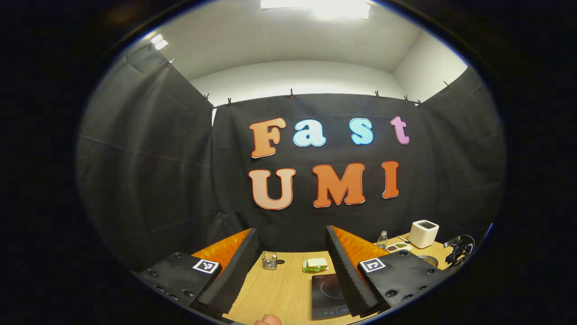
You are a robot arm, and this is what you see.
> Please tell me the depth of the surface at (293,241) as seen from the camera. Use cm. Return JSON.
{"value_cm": 84.8}
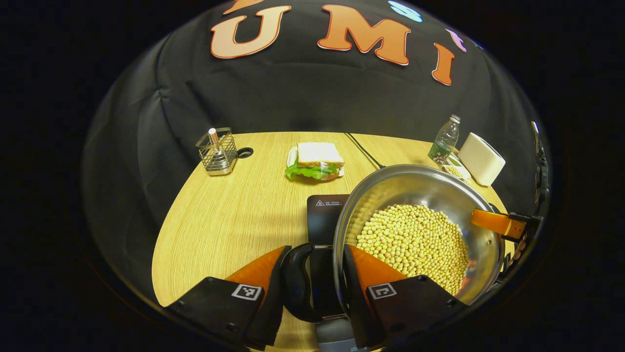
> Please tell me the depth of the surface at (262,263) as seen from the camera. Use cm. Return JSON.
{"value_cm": 10.4}
